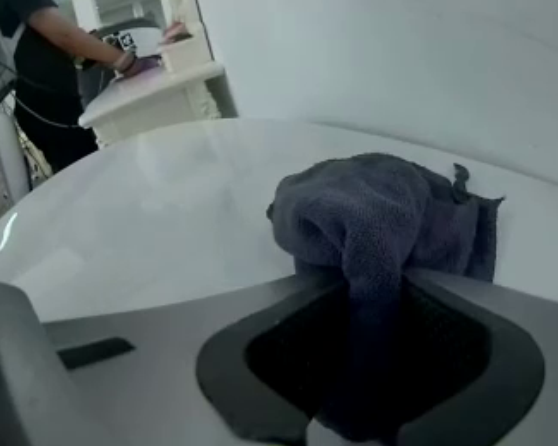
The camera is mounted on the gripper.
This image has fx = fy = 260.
Operator: What's the range from the camera to the cloth at pixel (382, 215)?
A. 18 centimeters
B. 10 centimeters
Robot: B
Operator: Tell me how far it is between the cloth at pixel (382, 215) and the spot at pixel (249, 19).
A. 66 centimeters
B. 47 centimeters
Robot: B
Operator: how far between the spot at pixel (509, 114) and the spot at pixel (203, 174)
A. 27 centimeters
B. 41 centimeters
C. 64 centimeters
Robot: A
Operator: How far off is the spot at pixel (143, 122) from whoever took this picture?
A. 161 centimeters
B. 76 centimeters
Robot: B
Operator: depth of the spot at pixel (270, 78)
A. 44 centimeters
B. 7 centimeters
C. 13 centimeters
D. 24 centimeters
Robot: A
Operator: Between the spot at pixel (203, 174) and the spot at pixel (249, 19), which is at greater depth?
A. the spot at pixel (249, 19)
B. the spot at pixel (203, 174)
Robot: A
